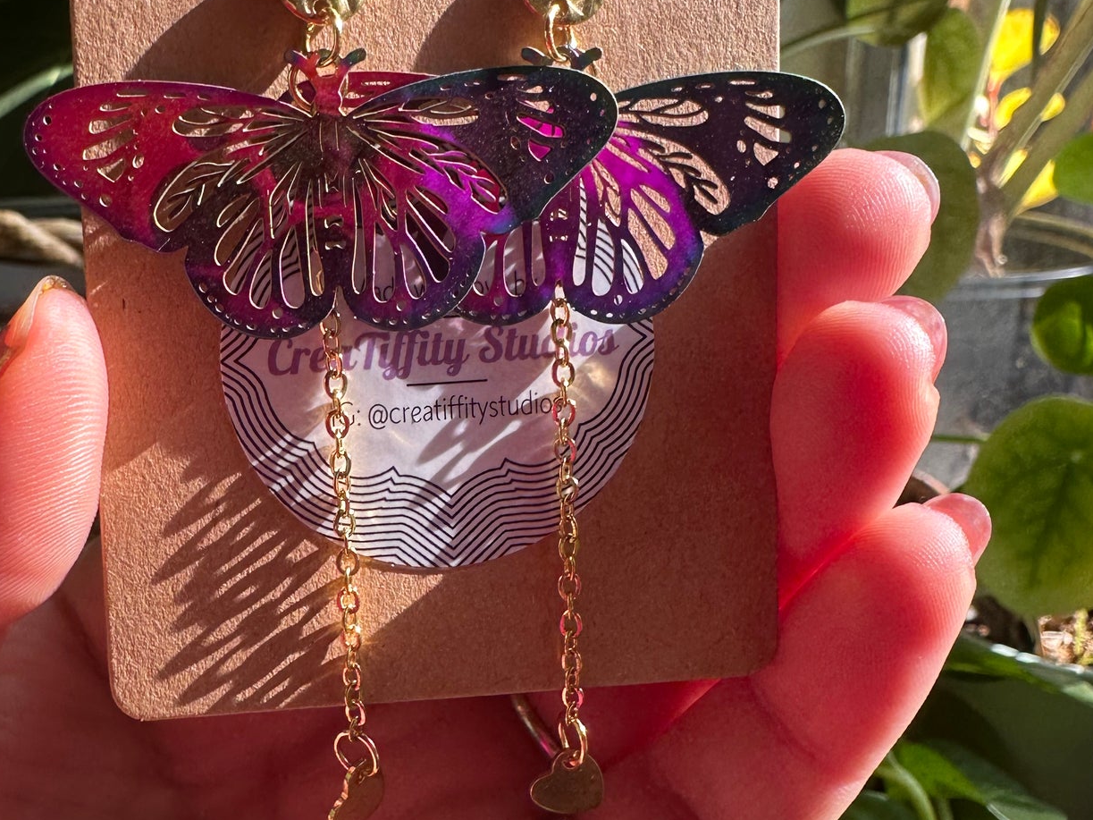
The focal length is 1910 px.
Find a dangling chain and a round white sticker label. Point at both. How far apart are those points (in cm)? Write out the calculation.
Dangling chain: at (567, 525), depth ≈ 16.0 cm
Round white sticker label: at (438, 428), depth ≈ 16.0 cm
Difference in the image plane ≈ 1.3 cm
Depth difference = 16.0 - 16.0 = 0.0 cm
Straight-line distance = √(difference in the image plane² + depth difference²) = √(1.3² + 0.0²) = 1.3 cm
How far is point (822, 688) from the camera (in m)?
0.159
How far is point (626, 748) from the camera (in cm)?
17.3
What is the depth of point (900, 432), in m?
0.157
